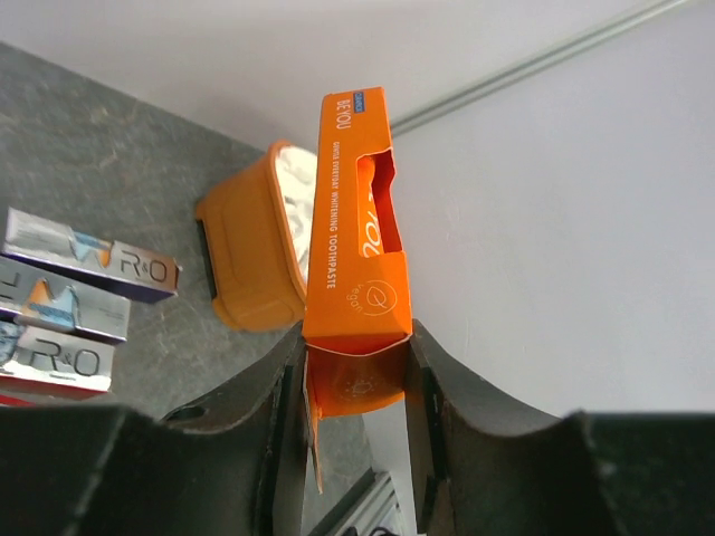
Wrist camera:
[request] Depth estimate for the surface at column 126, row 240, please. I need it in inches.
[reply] 21.6 in
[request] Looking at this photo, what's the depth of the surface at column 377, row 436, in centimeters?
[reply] 97.1 cm
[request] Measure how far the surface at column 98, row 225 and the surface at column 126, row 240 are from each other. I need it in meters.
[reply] 0.038 m
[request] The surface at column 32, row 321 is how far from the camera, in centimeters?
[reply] 39.0 cm
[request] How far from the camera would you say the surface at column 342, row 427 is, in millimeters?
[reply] 876 mm
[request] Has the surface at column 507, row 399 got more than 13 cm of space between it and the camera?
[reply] Nope
